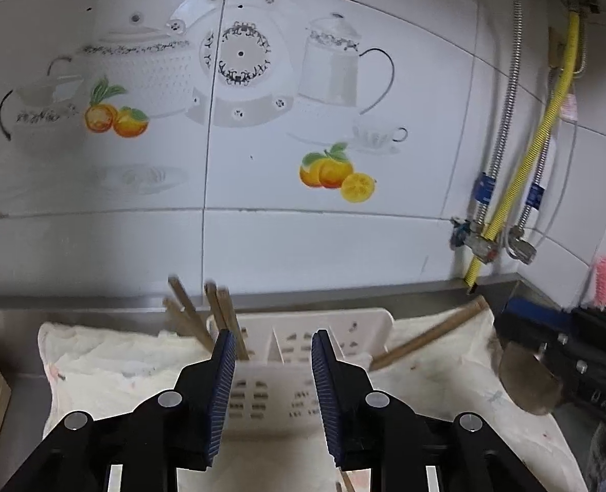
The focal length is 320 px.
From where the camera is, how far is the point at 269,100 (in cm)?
29.1

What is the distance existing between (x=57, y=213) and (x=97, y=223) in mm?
49

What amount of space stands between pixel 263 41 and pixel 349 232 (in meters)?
0.245

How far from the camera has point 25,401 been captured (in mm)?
254

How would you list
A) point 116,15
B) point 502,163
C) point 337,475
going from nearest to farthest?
point 116,15
point 337,475
point 502,163

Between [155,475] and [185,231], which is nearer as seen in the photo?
[155,475]

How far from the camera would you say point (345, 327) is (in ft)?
1.118

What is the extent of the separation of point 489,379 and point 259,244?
17.79 inches

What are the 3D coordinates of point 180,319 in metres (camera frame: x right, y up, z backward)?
(-0.080, -0.048, -0.193)

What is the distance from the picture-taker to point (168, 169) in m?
0.288

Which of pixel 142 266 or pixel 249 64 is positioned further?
pixel 142 266

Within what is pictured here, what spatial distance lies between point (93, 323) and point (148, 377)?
9.5 cm

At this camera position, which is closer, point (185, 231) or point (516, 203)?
point (185, 231)

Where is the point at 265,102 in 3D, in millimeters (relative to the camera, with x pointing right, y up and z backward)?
(-35, 143, -290)

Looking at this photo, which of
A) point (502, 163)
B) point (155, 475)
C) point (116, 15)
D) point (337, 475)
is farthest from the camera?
point (502, 163)

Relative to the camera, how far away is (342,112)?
0.321 metres

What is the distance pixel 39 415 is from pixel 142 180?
0.324m

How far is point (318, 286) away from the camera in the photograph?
0.418 meters

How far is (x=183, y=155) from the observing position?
0.287 metres

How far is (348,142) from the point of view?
0.339m

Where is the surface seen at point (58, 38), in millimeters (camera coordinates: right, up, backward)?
(-222, 203, -182)

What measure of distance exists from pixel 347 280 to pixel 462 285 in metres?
0.233

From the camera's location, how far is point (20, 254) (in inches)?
10.11
